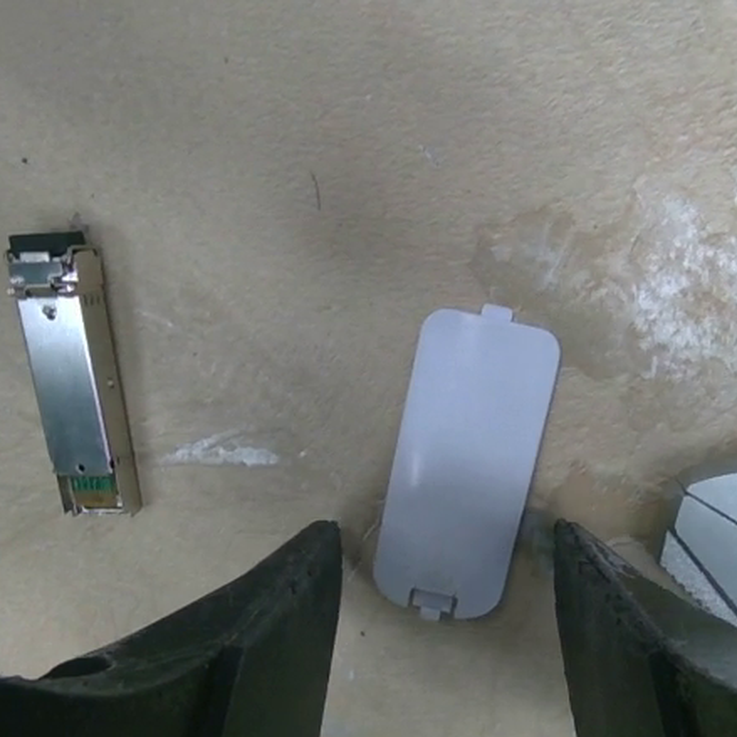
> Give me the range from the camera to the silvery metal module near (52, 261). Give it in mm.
Roughly 135 mm.
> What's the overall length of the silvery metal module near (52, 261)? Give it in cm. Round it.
Roughly 6 cm at its longest.
